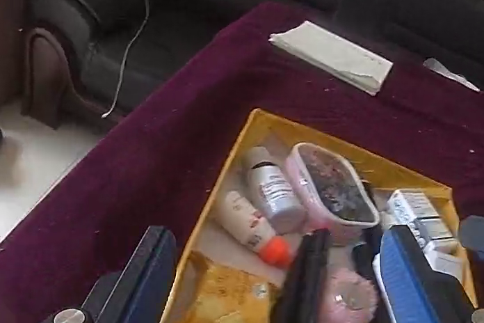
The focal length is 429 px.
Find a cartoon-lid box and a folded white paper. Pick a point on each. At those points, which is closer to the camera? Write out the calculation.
Cartoon-lid box: pixel (333, 190), depth ≈ 35.5 cm
Folded white paper: pixel (333, 54), depth ≈ 69.4 cm
Compare the depths: 35.5 < 69.4
Closer to the camera: cartoon-lid box
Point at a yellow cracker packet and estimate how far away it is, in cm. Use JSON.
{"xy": [221, 319], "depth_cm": 21.7}
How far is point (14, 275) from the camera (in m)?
0.21
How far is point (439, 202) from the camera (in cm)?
39.6
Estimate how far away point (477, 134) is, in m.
0.66
